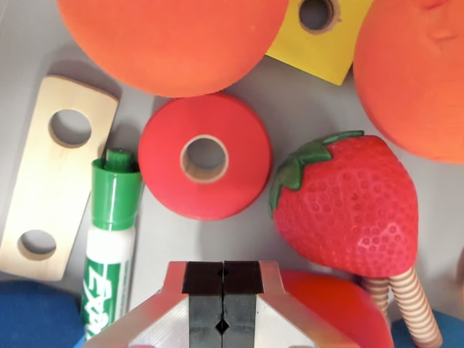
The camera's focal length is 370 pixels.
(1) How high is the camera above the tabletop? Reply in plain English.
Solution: The camera is at 13.4 cm.
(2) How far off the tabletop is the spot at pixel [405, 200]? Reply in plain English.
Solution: Its height is 3.6 cm.
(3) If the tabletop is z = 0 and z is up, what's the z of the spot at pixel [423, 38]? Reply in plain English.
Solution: It's 4.2 cm up.
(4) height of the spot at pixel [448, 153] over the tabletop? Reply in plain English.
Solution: Its height is 4.0 cm.
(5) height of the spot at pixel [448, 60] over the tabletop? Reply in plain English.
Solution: It's 4.6 cm up.
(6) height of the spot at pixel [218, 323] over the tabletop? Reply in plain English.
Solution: It's 4.9 cm up.
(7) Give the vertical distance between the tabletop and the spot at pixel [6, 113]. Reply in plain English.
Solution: Its height is 0.0 cm.
